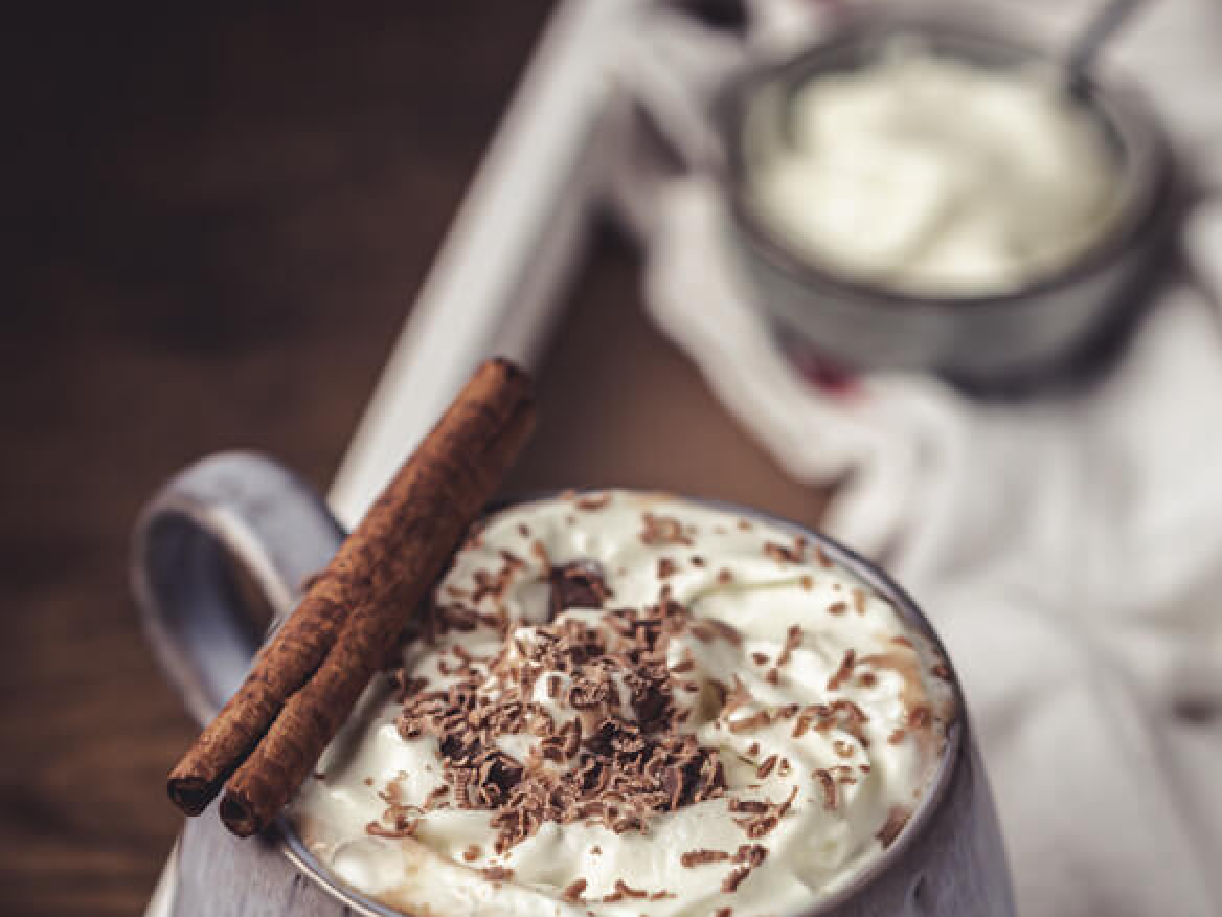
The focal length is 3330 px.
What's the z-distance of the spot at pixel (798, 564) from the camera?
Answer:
Roughly 41.6 centimetres from the viewpoint.
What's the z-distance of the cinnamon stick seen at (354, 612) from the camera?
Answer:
Roughly 40.1 centimetres from the viewpoint.
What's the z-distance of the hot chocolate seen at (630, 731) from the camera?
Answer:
Roughly 39.1 centimetres from the viewpoint.
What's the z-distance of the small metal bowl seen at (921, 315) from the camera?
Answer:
Roughly 55.1 centimetres from the viewpoint.
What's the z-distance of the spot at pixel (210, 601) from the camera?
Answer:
Roughly 43.8 centimetres from the viewpoint.
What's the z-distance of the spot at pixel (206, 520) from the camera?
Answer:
Roughly 42.0 centimetres from the viewpoint.
